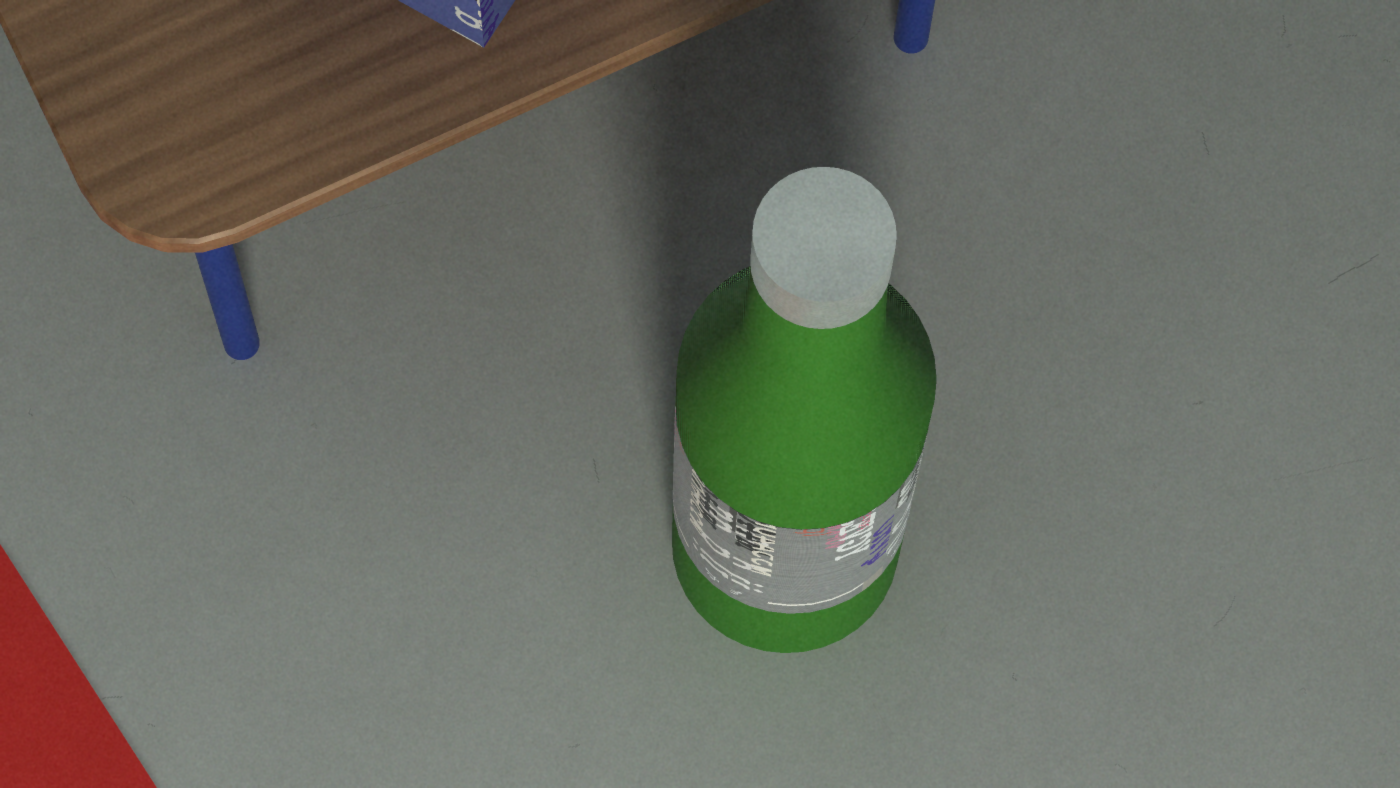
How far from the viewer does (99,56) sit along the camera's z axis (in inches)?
37.03

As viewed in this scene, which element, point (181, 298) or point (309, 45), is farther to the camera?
point (181, 298)

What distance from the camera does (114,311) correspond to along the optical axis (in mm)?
1053

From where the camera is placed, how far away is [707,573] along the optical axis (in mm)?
986

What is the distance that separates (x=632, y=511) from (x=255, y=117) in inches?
6.53

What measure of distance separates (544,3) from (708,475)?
0.410 ft

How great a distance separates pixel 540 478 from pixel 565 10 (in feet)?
0.488

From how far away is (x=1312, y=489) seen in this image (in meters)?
1.042

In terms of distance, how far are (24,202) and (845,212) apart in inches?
12.79

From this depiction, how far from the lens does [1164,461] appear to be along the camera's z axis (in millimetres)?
1044

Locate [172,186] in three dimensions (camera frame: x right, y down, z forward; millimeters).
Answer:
(-125, -49, 930)

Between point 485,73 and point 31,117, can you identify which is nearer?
point 485,73

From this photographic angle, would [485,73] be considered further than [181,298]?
No

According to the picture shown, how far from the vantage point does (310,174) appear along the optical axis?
0.932 meters

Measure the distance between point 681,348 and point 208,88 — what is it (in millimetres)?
134

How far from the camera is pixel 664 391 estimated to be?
1.048m

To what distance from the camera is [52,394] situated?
1.045 metres

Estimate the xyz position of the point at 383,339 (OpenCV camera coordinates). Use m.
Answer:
(-0.085, -0.015, 1.052)

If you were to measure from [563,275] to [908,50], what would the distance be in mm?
115

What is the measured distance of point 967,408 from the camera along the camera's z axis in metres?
1.048

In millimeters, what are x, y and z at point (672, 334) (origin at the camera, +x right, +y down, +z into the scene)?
(-7, -16, 1053)
